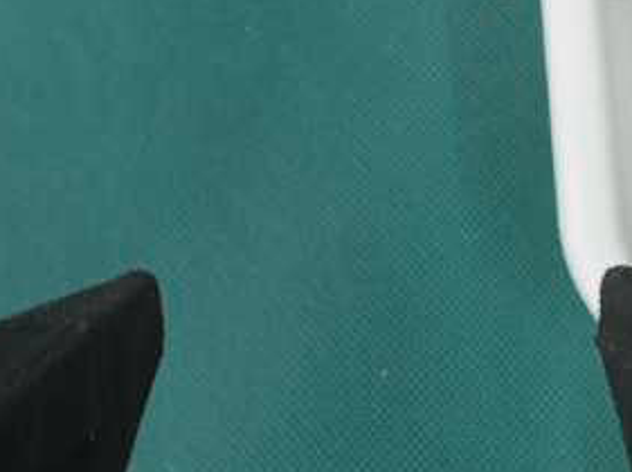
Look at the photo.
pixel 601,383 z distance from camera = 0.27 metres
distance between pixel 239,221 and pixel 601,383 = 0.07 metres
pixel 462,378 observed depth = 0.27 metres
pixel 439,93 distance from lens = 0.29 metres
3D distance between pixel 439,93 and pixel 471,405 = 0.06 metres
